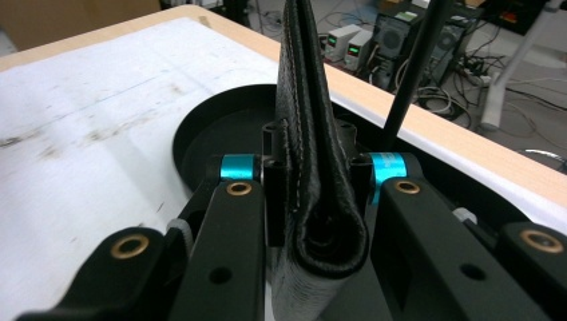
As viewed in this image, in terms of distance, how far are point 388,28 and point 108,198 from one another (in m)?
1.39

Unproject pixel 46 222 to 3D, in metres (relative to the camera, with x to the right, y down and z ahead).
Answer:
(-0.174, 0.046, 0.211)

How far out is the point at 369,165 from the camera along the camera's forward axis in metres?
0.09

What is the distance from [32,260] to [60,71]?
0.26m

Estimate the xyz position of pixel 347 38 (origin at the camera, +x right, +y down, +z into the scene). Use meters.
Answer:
(0.343, -0.654, 1.554)

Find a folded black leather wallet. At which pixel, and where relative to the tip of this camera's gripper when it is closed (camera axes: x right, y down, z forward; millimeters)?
(312, 133), offset (0, -15, -25)

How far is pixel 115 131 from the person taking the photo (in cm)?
28.1

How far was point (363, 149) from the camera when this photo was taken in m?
0.26

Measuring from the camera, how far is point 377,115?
331mm

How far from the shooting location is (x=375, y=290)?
186 mm

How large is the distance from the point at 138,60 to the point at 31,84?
118 mm

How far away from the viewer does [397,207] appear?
6.7 centimetres

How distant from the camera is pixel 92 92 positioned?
324 millimetres

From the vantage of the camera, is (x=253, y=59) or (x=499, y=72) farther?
(x=499, y=72)

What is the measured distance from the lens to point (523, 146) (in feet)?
4.08

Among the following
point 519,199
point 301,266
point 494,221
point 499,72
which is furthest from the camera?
point 499,72

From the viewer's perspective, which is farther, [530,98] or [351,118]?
[530,98]

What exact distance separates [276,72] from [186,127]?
0.15 meters
